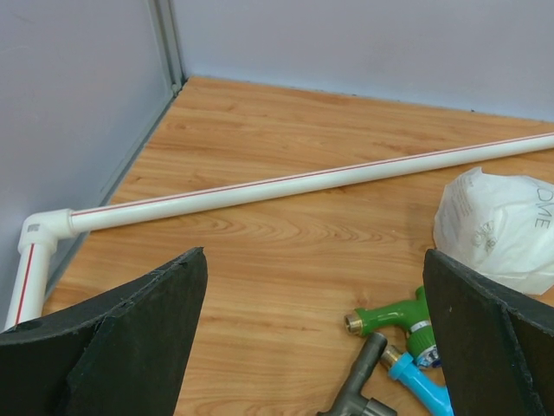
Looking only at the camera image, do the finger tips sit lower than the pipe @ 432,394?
no

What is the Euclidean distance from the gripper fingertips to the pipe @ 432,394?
24.5 centimeters

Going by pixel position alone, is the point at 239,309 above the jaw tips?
no

